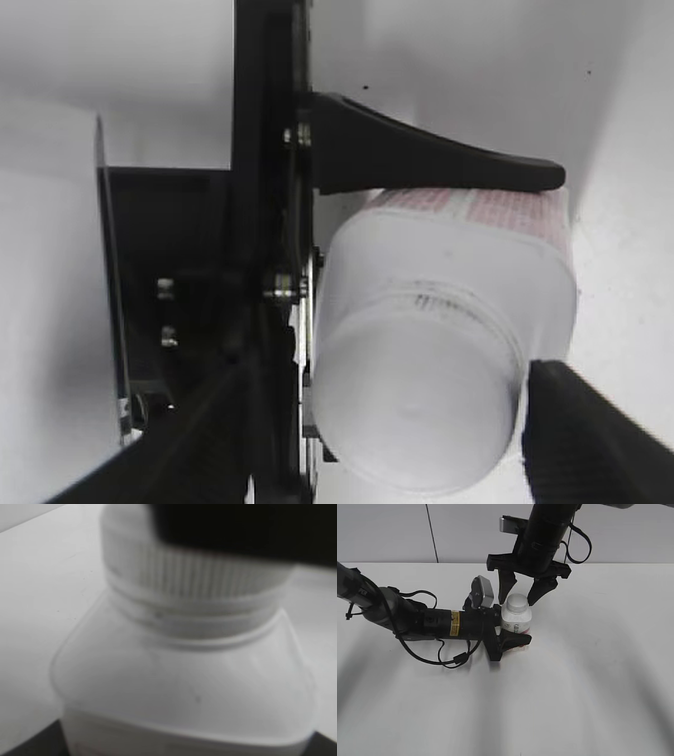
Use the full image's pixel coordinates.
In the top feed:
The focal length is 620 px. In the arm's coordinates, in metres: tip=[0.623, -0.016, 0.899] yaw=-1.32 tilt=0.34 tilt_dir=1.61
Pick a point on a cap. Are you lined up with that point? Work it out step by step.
Cap: pixel (411, 404)
Where the gripper would land: (388, 409)
Gap right in the picture: about 0.007 m
Gap up in the picture: about 0.006 m
Picture right, in the arm's axes = (cos(yaw), sin(yaw)) = (cos(-1.32), sin(-1.32)) = (0.248, -0.969)
Picture up, in the arm's axes = (-sin(yaw), cos(yaw)) = (0.969, 0.248)
Move = gap right * picture right + gap up * picture up = 0.007 * (0.248, -0.969) + 0.006 * (0.969, 0.248) = (0.008, -0.005) m
Target = tip + move = (0.623, -0.016) + (0.008, -0.005) = (0.631, -0.021) m
Distance to move = sqrt(0.008^2 + (-0.005)^2) = 0.009 m
Lined up (within 0.02 m)? 0.009 < 0.02, so yes
